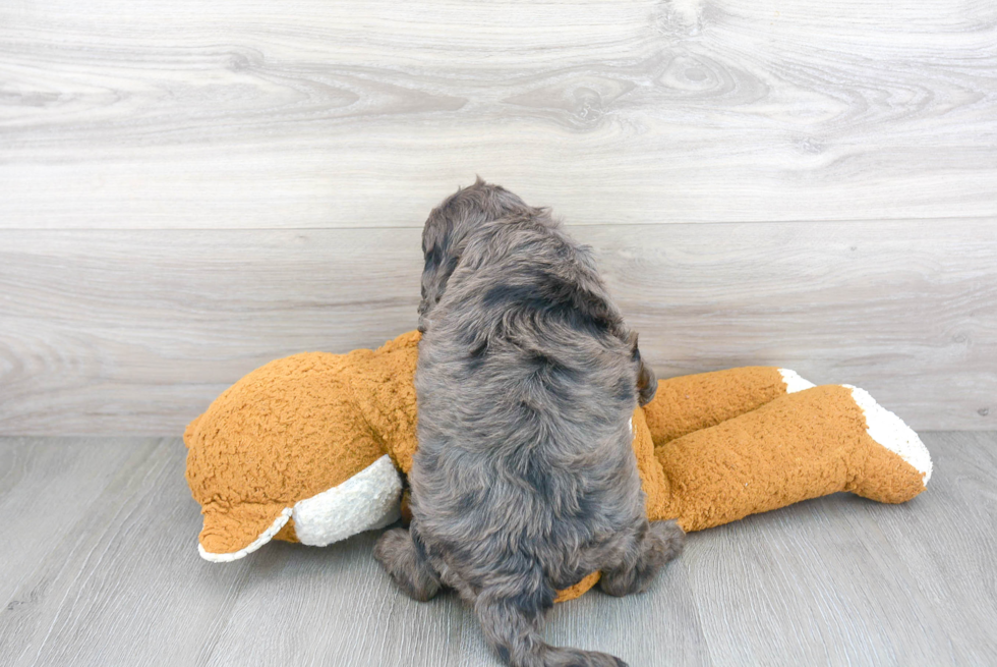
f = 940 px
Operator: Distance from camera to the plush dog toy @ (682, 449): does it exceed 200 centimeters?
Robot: no
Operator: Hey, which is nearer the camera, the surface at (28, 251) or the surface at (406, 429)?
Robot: the surface at (406, 429)
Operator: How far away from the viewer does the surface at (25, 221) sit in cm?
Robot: 105.8 centimeters
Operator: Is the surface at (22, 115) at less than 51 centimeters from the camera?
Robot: no
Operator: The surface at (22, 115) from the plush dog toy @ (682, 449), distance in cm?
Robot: 79.0 centimeters
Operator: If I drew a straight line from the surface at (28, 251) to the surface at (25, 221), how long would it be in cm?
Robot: 3.4 centimeters
